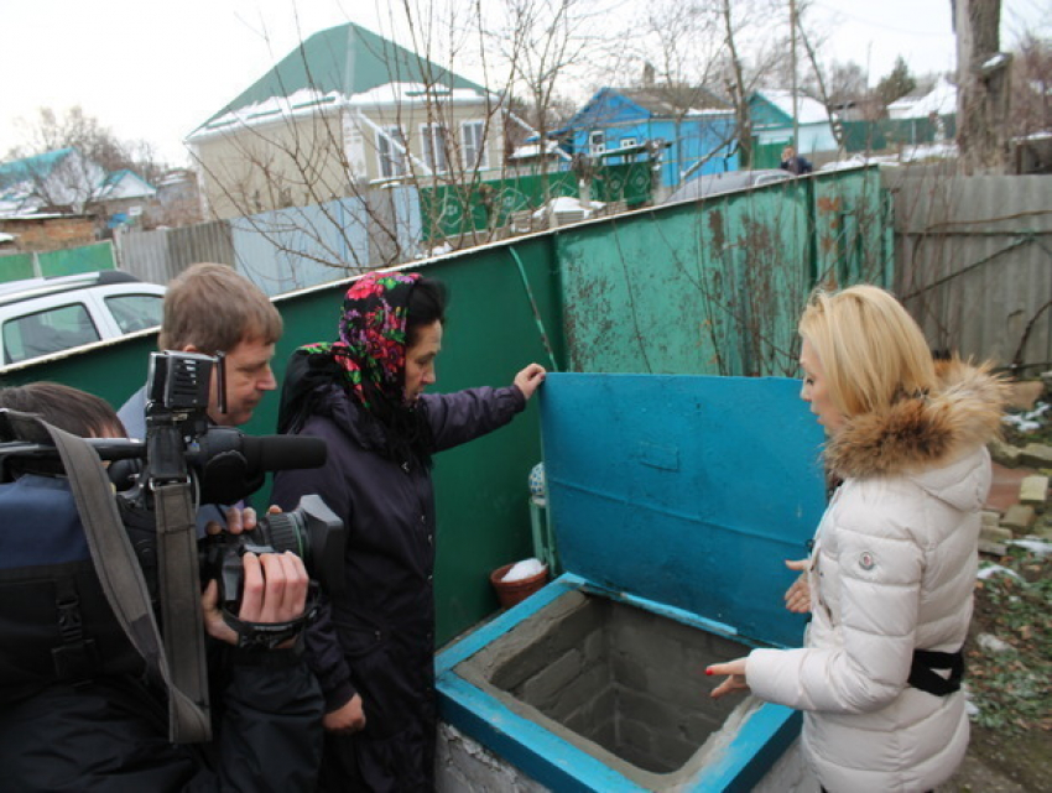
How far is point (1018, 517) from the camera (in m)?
4.36
